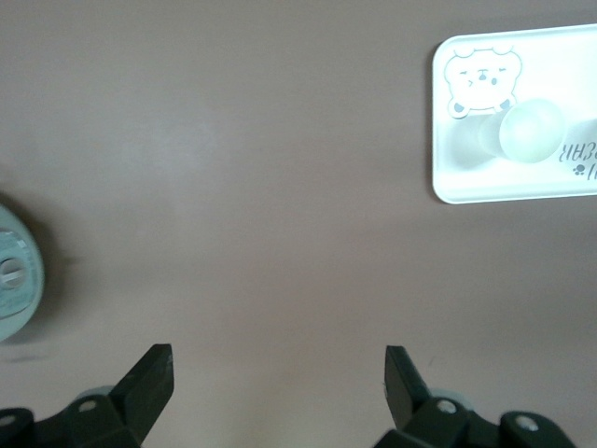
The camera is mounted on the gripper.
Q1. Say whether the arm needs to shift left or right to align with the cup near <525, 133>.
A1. Right

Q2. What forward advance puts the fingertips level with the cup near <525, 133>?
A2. 27 centimeters

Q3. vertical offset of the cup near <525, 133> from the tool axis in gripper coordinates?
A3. Up 15 centimeters

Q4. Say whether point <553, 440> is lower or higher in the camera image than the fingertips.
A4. Lower

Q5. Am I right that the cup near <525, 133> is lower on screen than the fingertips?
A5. No

